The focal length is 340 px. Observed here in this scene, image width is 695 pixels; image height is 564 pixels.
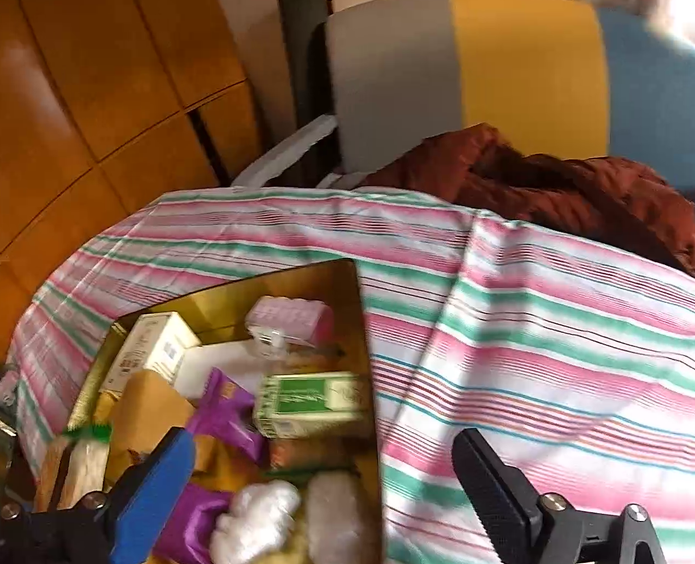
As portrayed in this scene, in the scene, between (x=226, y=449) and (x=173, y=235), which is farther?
(x=173, y=235)

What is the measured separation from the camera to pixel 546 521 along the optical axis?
0.055 meters

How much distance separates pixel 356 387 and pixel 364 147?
879mm

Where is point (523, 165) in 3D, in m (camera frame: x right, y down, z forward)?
(0.265, -0.185, 0.440)

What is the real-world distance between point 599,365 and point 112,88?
1.206m

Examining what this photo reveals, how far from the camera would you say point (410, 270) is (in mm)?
319

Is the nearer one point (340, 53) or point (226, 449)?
point (226, 449)

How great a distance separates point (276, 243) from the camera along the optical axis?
16.23 inches

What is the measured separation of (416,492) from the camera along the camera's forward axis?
0.179 m

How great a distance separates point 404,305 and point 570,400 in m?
0.160

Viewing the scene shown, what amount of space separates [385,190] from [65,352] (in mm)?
555

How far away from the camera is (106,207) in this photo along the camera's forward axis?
77.8 cm

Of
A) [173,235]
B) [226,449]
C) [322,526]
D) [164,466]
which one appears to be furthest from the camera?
[173,235]

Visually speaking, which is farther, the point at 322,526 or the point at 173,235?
the point at 173,235

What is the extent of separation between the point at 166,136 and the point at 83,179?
12.79 inches

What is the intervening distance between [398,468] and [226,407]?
0.397 ft

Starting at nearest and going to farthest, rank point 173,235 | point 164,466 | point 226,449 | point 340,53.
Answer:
point 164,466, point 226,449, point 173,235, point 340,53

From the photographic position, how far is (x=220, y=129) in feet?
3.598

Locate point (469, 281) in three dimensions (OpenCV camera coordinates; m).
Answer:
(0.113, -0.003, 0.297)

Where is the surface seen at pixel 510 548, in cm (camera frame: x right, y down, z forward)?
(4.5, 6.5, 5.8)

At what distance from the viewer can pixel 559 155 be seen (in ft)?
2.177

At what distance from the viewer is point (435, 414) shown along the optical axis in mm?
215

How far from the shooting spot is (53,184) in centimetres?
60.8
